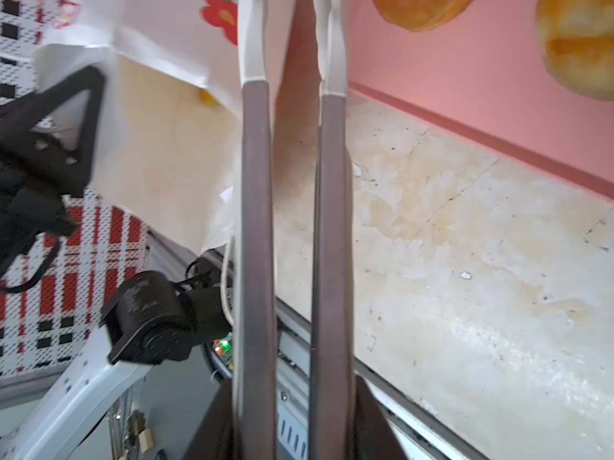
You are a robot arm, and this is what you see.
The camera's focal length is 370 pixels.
point 161,276 z distance from camera - 16.4 inches
camera depth of point 492,32 - 9.8 inches
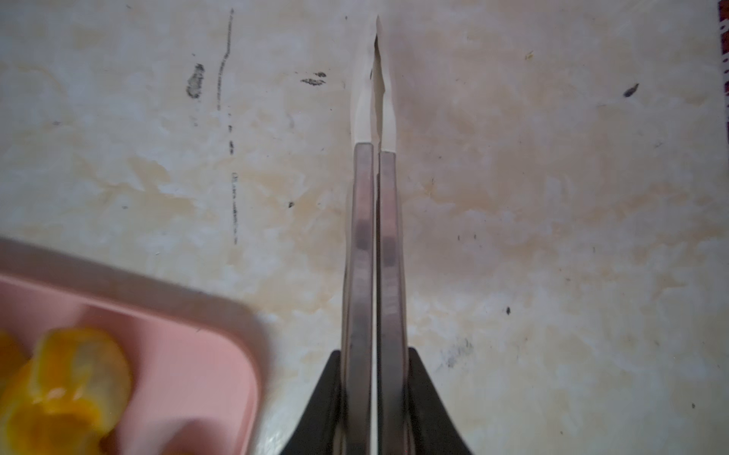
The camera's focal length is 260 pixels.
point 648,250 z distance from camera - 6.8 inches
camera depth of point 142,210 - 6.1 inches
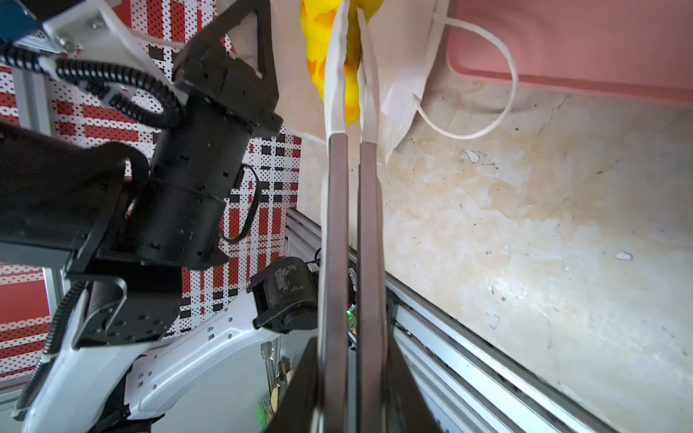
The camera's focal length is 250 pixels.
point 144,266 z distance from camera - 7.7 inches
camera depth of point 266,110 - 7.1 inches
